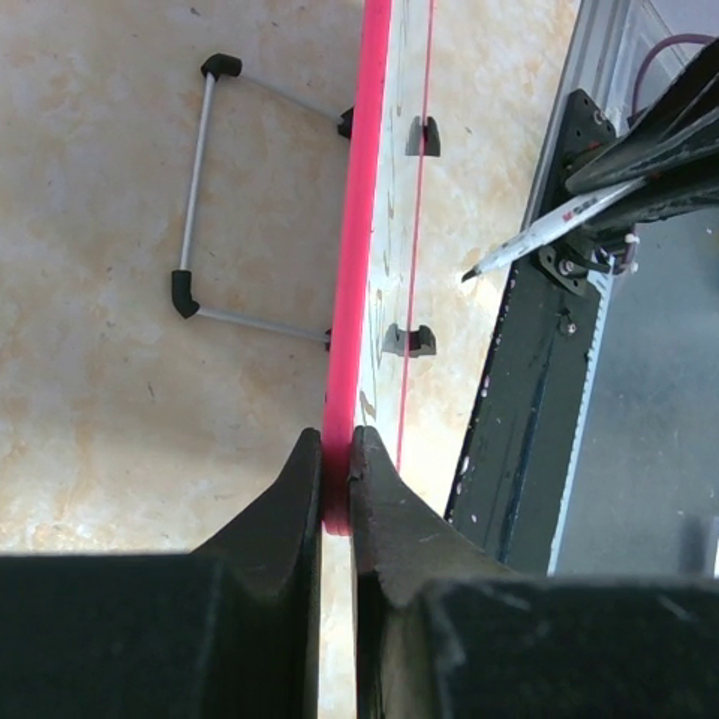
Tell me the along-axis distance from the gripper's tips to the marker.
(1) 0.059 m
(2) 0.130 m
2
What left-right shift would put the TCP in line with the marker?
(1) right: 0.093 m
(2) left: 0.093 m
1
